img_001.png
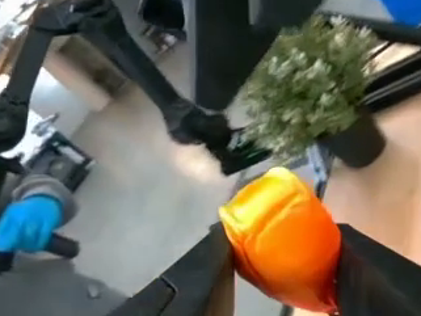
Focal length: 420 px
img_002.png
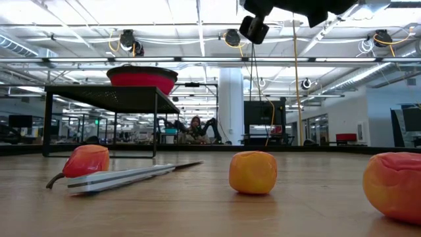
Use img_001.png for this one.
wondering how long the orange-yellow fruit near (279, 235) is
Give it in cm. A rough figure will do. The physical length of the orange-yellow fruit near (279, 235) comes to roughly 4 cm.
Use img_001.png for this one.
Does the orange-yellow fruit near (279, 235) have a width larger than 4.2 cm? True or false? False
